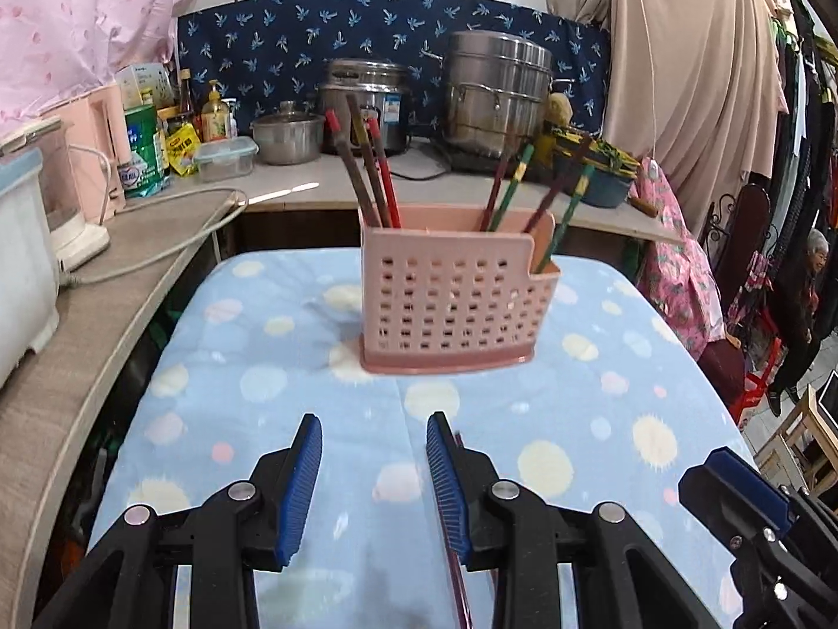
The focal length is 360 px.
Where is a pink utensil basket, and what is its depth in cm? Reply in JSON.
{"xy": [452, 299], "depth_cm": 29.9}
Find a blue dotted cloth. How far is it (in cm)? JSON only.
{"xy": [612, 411], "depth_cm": 30.3}
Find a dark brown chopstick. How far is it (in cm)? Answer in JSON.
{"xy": [366, 204], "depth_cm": 24.5}
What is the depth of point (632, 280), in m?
0.865
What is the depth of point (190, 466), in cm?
25.7
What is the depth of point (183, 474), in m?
0.250
